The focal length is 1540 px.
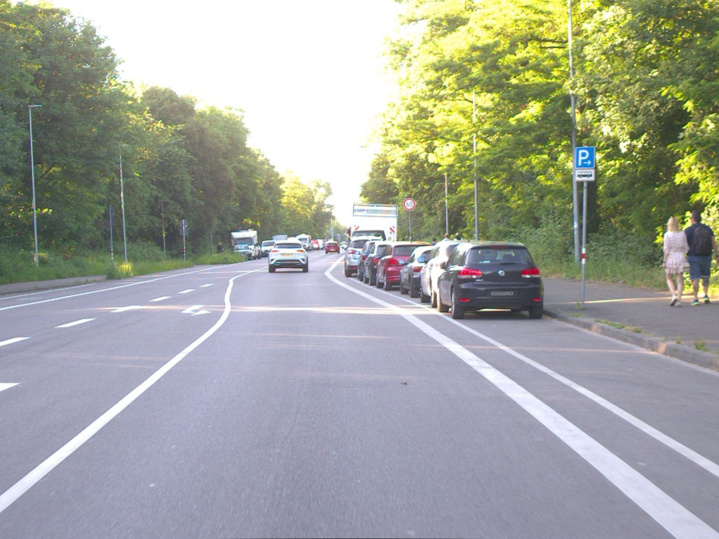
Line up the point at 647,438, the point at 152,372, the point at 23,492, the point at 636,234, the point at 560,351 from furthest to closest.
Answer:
1. the point at 636,234
2. the point at 560,351
3. the point at 152,372
4. the point at 647,438
5. the point at 23,492

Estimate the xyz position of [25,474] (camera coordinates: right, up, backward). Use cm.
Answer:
(-217, -132, -999)

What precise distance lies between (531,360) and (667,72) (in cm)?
2063

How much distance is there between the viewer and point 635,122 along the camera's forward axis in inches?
1482

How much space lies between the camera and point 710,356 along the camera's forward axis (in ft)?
62.7

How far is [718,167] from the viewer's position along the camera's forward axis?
37039 mm

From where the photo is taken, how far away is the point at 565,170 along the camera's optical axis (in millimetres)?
52208

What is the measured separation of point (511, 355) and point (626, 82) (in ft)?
62.3

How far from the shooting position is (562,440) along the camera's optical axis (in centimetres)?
1183

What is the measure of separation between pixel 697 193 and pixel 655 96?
5180 millimetres

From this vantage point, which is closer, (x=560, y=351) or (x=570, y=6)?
(x=560, y=351)

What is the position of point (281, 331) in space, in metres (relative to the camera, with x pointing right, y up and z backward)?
(-1.28, -1.00, -25.20)

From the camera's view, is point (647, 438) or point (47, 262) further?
point (47, 262)

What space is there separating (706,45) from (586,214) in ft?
43.9

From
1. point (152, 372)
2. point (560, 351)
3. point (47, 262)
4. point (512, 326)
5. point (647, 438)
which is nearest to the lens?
point (647, 438)

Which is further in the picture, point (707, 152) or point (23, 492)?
point (707, 152)

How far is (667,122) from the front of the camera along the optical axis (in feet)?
121

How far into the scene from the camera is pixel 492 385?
1613cm

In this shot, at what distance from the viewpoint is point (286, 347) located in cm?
2143

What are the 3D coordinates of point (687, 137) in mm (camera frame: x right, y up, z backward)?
(8093, 3246, -38126)

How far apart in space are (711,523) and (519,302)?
67.7 ft

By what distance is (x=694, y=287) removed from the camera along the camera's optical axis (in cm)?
2888

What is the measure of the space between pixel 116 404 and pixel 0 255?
53911 mm
